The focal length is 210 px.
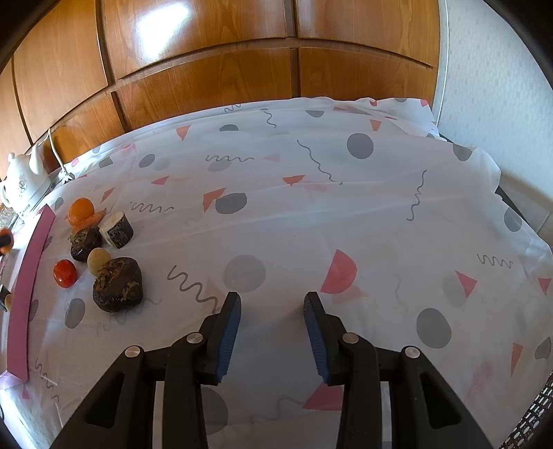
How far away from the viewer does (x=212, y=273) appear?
0.486 ft

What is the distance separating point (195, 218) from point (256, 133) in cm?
16.9

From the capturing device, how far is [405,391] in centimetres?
4.6

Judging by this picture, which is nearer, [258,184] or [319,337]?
[319,337]

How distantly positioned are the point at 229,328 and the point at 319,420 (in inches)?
2.76

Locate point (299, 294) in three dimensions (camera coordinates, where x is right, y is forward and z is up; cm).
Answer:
(1.7, 13.2, -3.4)

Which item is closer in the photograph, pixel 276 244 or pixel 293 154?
pixel 276 244

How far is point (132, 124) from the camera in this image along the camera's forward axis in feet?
1.16

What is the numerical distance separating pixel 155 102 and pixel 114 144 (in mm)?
136

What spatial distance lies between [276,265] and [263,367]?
0.231 ft

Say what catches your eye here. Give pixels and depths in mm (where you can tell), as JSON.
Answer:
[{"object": "cut log-like slice", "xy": [116, 225], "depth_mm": 160}, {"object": "small red fruit", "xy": [65, 273]}, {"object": "white patterned cloth", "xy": [311, 214], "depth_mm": 178}]

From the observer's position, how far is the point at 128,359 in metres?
0.06

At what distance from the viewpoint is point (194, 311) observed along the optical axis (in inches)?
5.04

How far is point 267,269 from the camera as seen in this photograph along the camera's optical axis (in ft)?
0.48

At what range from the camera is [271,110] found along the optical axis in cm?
28.0

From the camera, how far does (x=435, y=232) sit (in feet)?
0.50

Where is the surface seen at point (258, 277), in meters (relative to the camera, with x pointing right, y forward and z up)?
(-0.009, 0.143, -0.025)

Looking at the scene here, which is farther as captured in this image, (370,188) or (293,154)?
(293,154)
